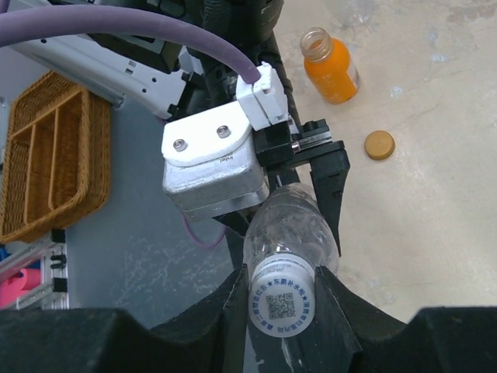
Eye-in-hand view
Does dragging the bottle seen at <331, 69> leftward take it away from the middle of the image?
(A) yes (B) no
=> (B)
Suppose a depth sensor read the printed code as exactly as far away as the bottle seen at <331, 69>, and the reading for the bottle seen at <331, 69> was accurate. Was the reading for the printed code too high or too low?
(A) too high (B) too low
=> (A)
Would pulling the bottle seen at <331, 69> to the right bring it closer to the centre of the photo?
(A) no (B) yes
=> (A)
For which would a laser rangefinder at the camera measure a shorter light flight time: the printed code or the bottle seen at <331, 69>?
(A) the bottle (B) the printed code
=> (B)
